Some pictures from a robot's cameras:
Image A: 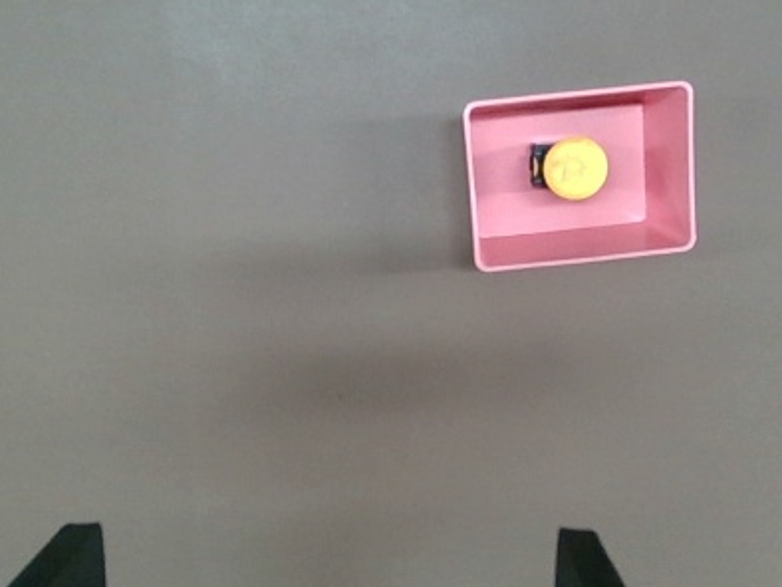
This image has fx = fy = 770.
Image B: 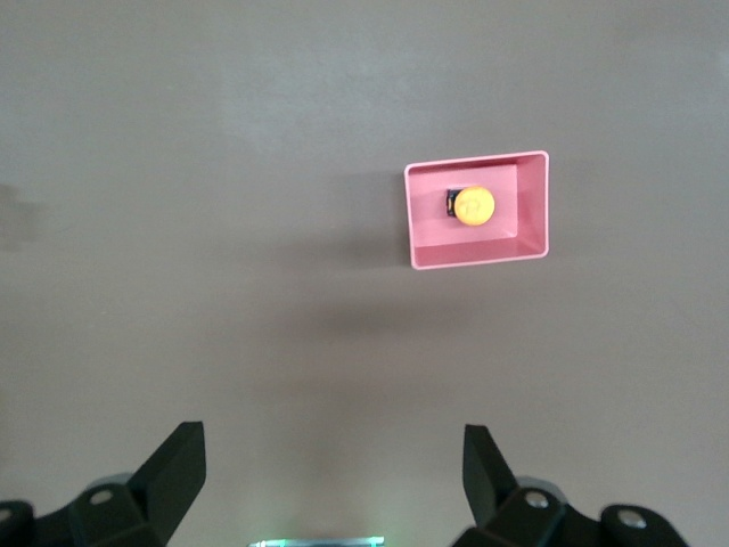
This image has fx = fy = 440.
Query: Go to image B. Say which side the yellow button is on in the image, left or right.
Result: right
